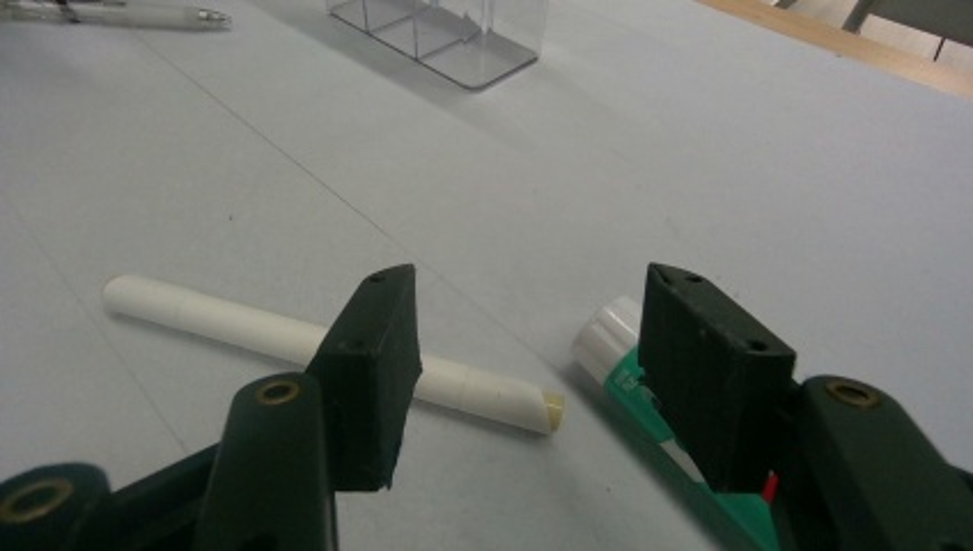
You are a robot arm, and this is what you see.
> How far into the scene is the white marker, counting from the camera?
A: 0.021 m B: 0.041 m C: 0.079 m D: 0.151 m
D
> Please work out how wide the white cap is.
0.014 m
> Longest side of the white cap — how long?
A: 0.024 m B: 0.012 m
A
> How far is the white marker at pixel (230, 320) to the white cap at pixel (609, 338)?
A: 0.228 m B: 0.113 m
B
